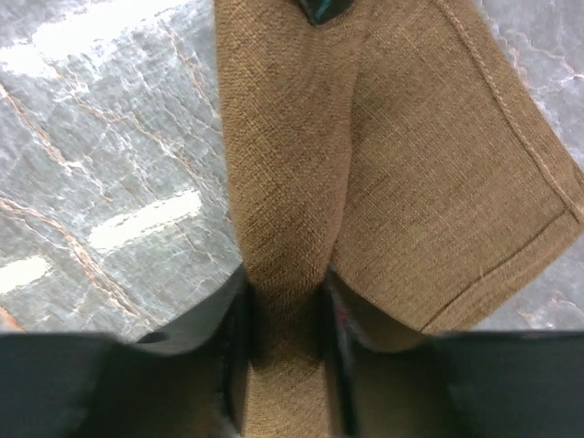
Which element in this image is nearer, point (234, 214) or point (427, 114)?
point (234, 214)

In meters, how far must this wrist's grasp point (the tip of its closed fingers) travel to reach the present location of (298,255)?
0.038

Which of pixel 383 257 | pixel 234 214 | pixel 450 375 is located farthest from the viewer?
pixel 383 257

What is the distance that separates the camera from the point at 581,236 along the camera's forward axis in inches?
6.64

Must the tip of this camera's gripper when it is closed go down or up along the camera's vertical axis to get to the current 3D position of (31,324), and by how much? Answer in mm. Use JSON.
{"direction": "down", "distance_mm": 24}

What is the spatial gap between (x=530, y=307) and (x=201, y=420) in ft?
0.602

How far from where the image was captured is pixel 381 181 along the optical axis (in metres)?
0.146

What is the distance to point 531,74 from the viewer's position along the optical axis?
136 mm

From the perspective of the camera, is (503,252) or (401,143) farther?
(503,252)

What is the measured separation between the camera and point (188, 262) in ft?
0.490

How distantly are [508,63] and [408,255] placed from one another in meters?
0.086

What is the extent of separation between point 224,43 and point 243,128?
0.024 metres

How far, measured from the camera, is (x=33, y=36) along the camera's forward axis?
11.3 centimetres

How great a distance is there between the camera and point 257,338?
0.389ft

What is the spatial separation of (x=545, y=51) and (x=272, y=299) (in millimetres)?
137

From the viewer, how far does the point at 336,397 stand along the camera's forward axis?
0.271 ft

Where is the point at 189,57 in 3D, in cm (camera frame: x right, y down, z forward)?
(-3.4, -5.5, 12.1)

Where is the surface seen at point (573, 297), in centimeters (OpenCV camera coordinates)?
(14.7, 4.0, 18.2)

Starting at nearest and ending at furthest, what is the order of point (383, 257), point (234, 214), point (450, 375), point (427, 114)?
1. point (450, 375)
2. point (234, 214)
3. point (427, 114)
4. point (383, 257)

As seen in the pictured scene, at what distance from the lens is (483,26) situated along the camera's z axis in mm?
128

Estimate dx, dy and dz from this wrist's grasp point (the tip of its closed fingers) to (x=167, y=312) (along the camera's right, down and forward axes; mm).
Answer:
(-52, 20, 8)

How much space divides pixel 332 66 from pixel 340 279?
0.069 m

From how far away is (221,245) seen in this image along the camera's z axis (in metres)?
0.148

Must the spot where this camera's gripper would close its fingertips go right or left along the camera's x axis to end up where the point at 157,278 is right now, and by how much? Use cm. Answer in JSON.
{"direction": "left", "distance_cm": 5.4}

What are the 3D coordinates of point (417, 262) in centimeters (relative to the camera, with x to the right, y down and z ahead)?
(5.8, 1.9, 16.3)

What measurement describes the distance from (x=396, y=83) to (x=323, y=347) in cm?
9.7

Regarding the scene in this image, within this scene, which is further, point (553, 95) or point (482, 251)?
point (482, 251)
